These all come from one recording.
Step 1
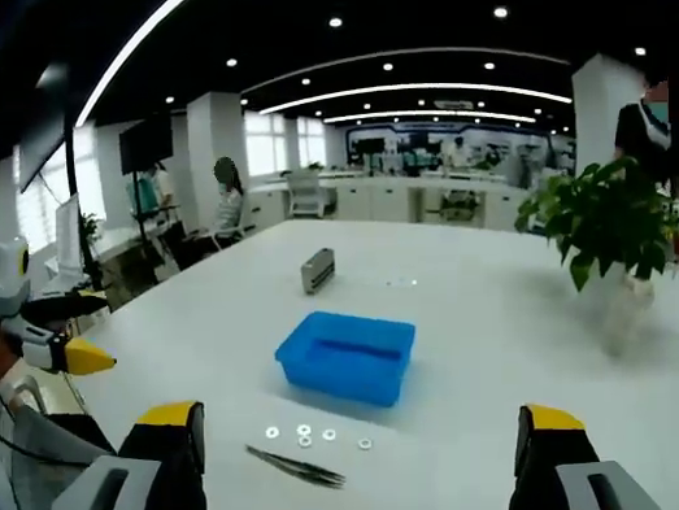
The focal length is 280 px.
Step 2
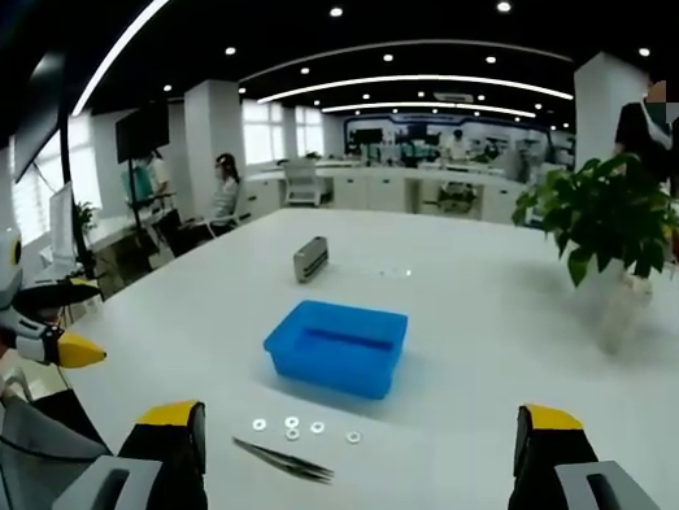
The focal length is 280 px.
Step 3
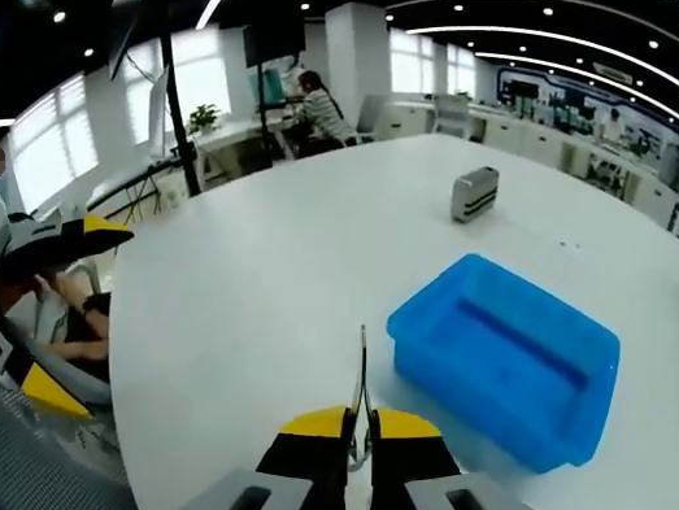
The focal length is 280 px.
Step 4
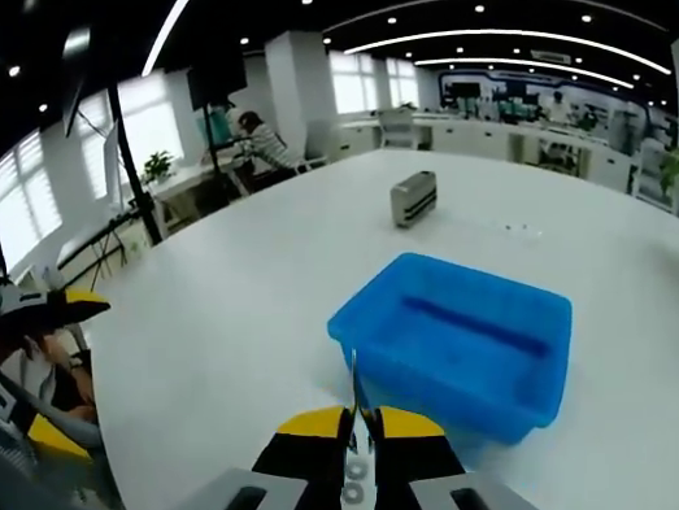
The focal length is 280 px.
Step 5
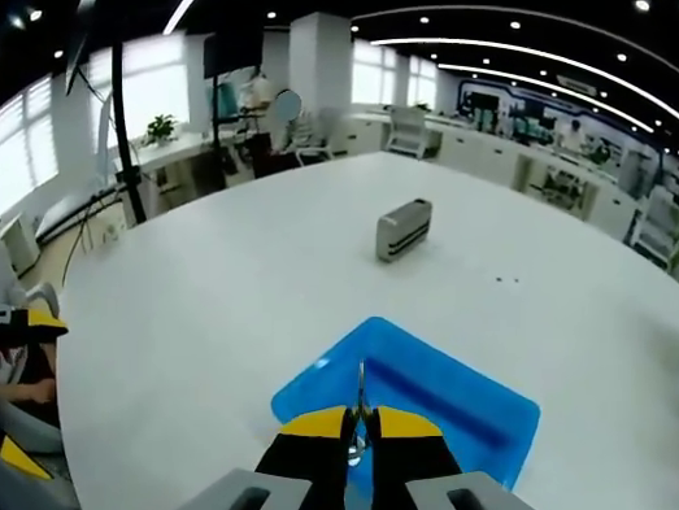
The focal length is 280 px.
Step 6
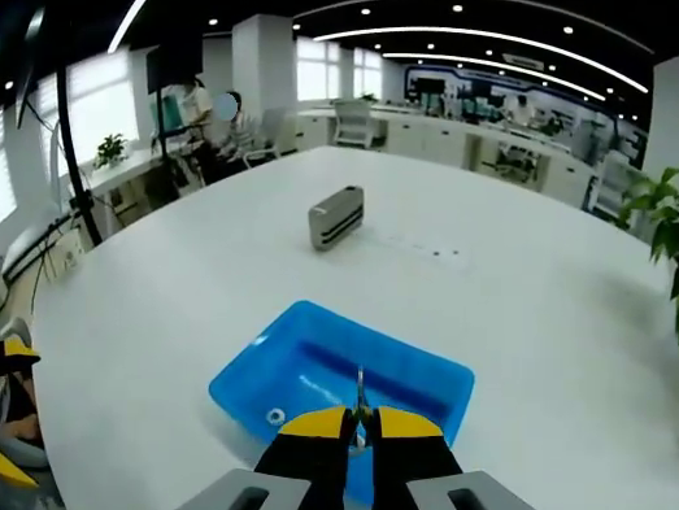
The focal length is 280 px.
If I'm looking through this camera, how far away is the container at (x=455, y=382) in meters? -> 0.18 m
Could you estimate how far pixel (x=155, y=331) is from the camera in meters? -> 0.28 m
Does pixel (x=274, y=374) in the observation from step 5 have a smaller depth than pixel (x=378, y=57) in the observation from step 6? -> Yes
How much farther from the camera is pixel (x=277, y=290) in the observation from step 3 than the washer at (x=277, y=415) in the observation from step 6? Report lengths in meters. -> 0.09 m
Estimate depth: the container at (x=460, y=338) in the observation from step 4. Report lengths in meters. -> 0.22 m
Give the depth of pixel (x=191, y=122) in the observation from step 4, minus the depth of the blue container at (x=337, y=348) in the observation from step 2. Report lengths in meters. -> 3.12 m
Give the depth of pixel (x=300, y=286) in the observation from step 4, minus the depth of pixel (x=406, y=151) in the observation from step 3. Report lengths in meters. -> -0.43 m
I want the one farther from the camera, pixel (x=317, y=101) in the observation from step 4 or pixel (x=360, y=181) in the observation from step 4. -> Pixel (x=317, y=101) in the observation from step 4
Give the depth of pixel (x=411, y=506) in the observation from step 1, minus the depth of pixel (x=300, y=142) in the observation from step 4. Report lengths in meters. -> -3.73 m
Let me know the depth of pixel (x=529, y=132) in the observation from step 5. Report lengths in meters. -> 3.78 m
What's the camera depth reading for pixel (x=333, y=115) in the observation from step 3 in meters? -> 2.03 m
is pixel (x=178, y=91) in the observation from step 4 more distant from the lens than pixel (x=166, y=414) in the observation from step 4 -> Yes
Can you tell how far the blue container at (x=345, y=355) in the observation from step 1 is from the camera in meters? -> 0.39 m
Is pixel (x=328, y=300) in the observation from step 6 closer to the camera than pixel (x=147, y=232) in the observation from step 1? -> Yes
